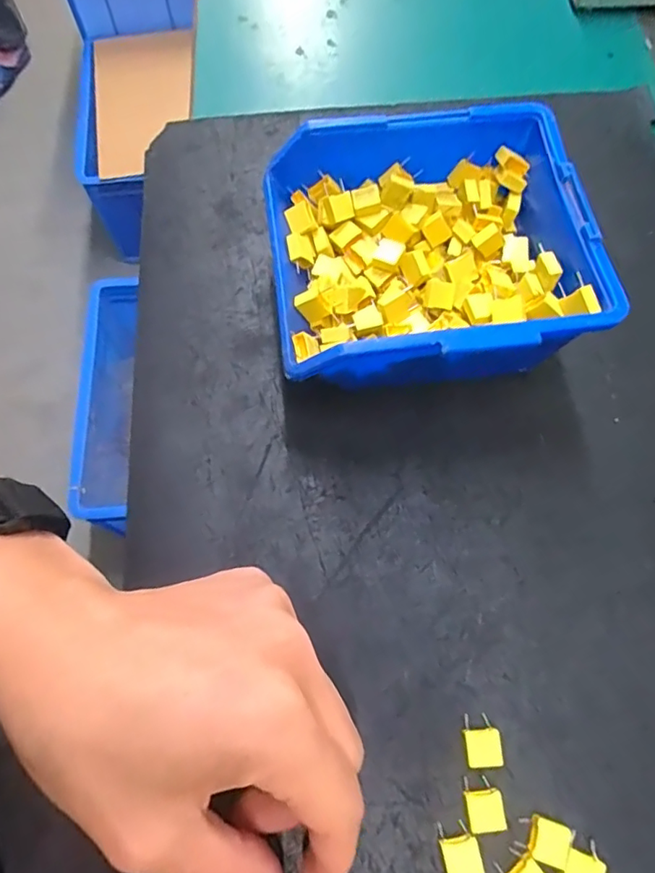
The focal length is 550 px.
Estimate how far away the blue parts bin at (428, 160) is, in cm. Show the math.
Endpoints: (274, 288), (623, 288)
True size ≈ 16.3 cm
Size in pixels = 623 - 274 = 349 px
Distance = focal length × true size / size in pixels = 550 × 16.3 / 349 = 25.7 cm
